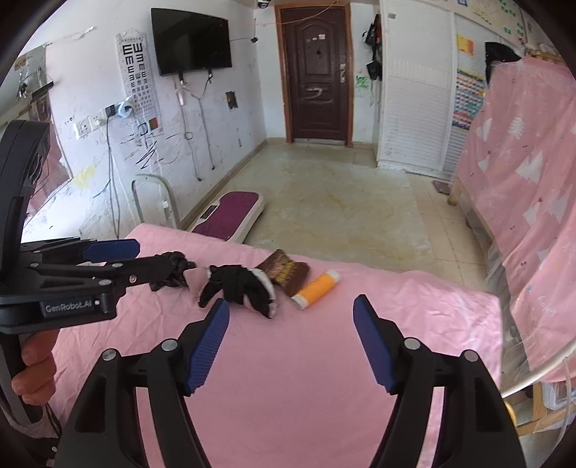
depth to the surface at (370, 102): 84.2in
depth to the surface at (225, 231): 51.1in
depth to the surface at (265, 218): 62.3in
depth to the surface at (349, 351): 7.0in
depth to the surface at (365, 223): 58.6in
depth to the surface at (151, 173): 43.7in
